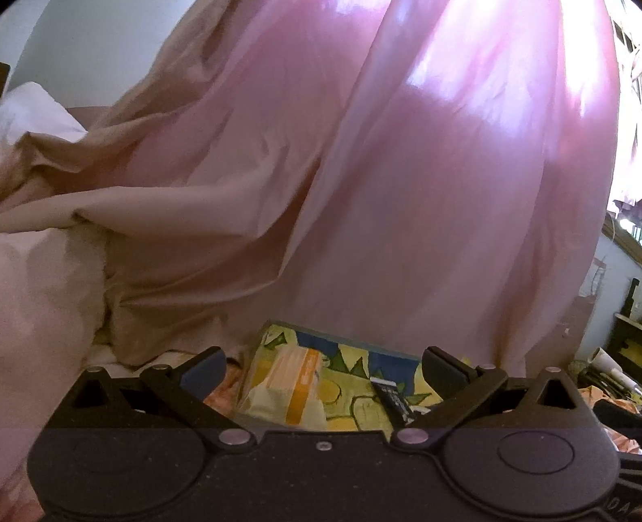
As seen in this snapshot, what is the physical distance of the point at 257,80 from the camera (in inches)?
16.70

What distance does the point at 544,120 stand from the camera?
44.5cm

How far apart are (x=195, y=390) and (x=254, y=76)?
0.48 meters

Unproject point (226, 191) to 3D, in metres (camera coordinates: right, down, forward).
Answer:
(-0.108, -0.080, 0.333)

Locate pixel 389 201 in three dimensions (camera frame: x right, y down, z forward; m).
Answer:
(0.120, -0.105, 0.517)

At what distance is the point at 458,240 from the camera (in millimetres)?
515

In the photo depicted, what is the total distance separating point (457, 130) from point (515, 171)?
0.464 ft

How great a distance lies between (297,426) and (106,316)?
0.28m

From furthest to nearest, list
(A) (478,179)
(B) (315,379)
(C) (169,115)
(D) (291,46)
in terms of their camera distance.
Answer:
1. (A) (478,179)
2. (D) (291,46)
3. (C) (169,115)
4. (B) (315,379)

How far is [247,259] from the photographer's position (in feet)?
1.34

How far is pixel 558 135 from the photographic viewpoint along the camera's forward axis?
1.842 feet

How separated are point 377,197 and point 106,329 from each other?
47.1cm

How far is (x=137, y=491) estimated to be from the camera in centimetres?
3.5

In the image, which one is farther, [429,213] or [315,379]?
[429,213]

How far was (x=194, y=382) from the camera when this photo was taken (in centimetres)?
9.9

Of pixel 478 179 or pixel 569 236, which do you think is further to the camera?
pixel 569 236

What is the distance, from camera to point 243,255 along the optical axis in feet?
1.33
